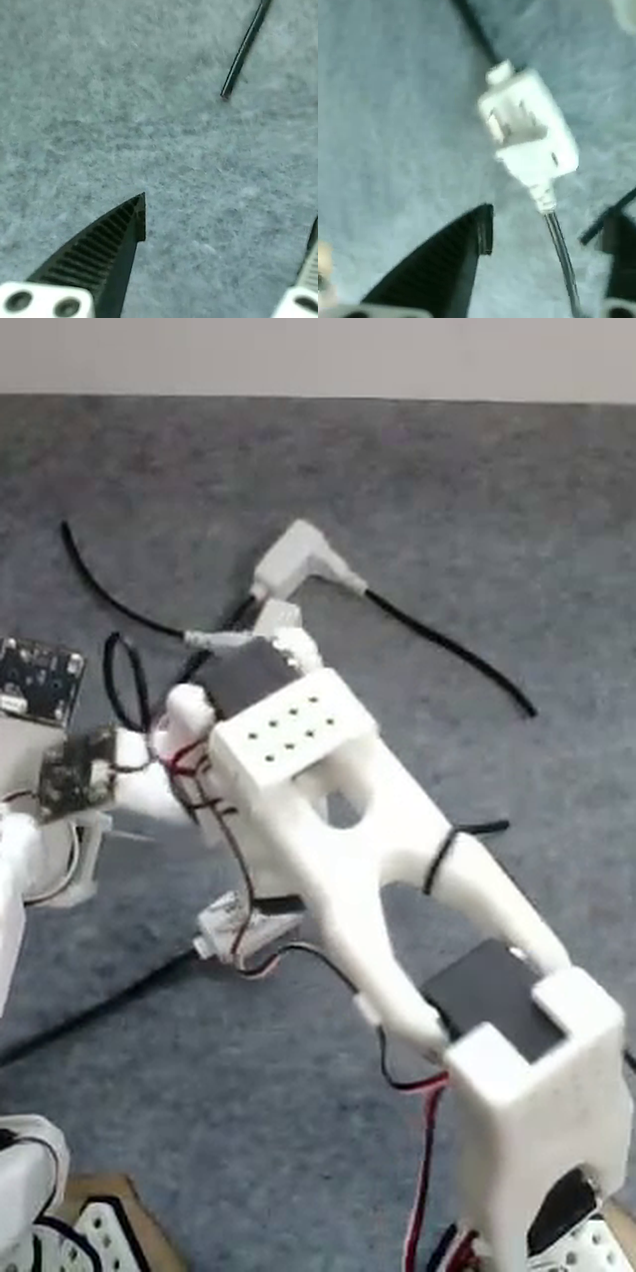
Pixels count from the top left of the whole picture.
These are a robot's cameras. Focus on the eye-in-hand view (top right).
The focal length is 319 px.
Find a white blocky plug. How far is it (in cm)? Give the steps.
Location: (528, 131)
Endpoints: (491, 68), (554, 179)
Size in the image = √((554 - 491)² + (179 - 68)²) = 128 px
Real size ≈ 5.7 cm
Distance = focal length × real size / size in the image = 319 × 5.7 / 128 = 14.2 cm
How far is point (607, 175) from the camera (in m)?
0.165
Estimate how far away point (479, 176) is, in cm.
17.9
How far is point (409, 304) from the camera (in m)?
0.079
